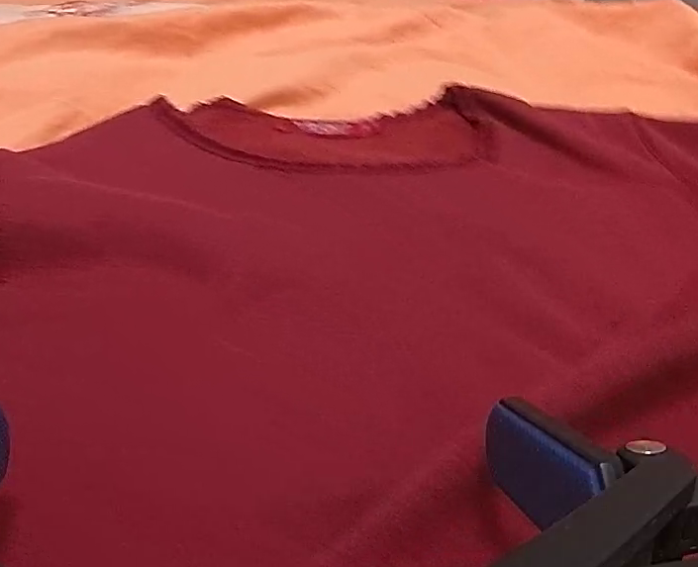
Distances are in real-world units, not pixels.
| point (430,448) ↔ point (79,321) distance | 11.8 cm. |
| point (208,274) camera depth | 26.8 cm. |
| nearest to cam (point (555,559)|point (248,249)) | Point (555,559). |
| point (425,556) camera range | 16.4 cm. |
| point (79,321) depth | 23.1 cm. |
